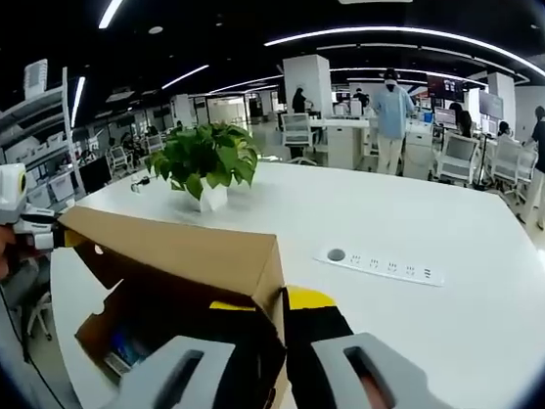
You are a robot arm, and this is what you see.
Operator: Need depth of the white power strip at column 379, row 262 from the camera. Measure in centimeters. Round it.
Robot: 39 centimeters
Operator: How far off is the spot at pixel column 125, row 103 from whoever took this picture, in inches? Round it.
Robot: 181 inches
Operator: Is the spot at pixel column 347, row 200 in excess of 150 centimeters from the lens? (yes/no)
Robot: no
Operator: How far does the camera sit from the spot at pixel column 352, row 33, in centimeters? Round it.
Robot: 290 centimeters
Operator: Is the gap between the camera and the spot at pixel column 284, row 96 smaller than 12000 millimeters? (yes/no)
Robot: yes
